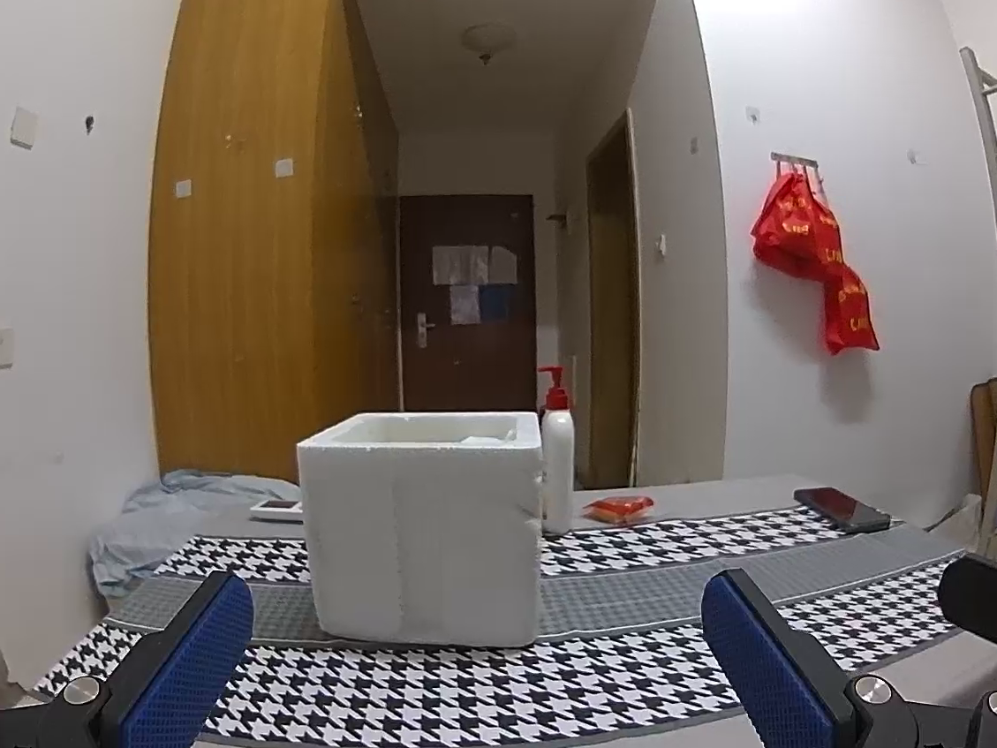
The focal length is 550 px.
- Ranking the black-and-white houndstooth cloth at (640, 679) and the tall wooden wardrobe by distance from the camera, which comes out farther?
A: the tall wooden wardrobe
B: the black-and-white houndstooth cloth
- A
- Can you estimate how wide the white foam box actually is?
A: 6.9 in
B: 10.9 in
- A
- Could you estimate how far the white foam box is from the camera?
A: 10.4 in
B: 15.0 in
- B
